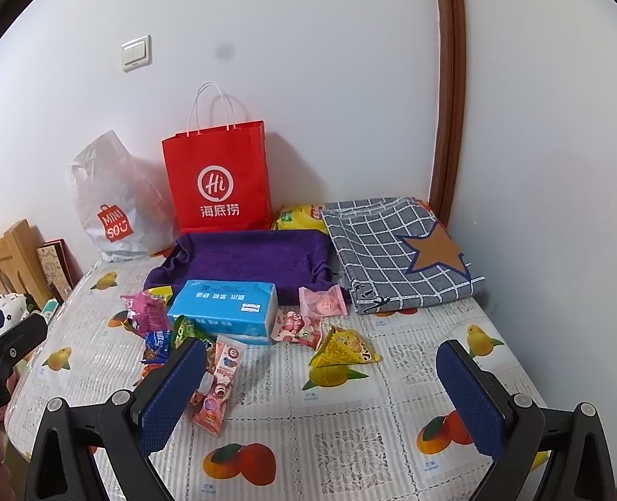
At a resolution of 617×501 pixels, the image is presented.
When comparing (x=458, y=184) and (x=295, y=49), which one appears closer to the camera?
(x=295, y=49)

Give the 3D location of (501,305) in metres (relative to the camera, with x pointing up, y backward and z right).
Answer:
(-0.118, -0.485, 0.425)

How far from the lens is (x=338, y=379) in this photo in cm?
32.1

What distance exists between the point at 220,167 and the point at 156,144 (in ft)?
0.77

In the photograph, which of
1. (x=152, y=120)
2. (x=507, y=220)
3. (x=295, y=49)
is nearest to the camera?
(x=507, y=220)

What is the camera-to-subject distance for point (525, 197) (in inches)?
15.51

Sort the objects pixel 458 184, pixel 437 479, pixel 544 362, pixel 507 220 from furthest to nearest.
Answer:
pixel 458 184, pixel 507 220, pixel 544 362, pixel 437 479

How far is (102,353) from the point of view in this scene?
34.0cm

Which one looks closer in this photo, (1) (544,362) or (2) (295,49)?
(1) (544,362)

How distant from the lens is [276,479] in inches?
8.23

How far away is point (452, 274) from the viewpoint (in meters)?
0.45

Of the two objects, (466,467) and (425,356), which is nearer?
(466,467)

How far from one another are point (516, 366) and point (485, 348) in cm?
6.2

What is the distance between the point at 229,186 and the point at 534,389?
26.62 inches

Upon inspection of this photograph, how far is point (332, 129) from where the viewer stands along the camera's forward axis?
2.052 ft

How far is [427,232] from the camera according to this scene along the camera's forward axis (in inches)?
22.33

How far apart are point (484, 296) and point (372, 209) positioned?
0.35 meters

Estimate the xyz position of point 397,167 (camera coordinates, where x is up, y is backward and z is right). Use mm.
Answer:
(225, -685, 237)

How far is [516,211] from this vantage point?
42.5 cm

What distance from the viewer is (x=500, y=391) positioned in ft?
0.21

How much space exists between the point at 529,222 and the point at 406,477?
18.68 inches

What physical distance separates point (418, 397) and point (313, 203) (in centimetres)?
55.0

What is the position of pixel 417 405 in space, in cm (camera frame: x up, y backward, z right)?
(-18.9, -27.6, 13.1)
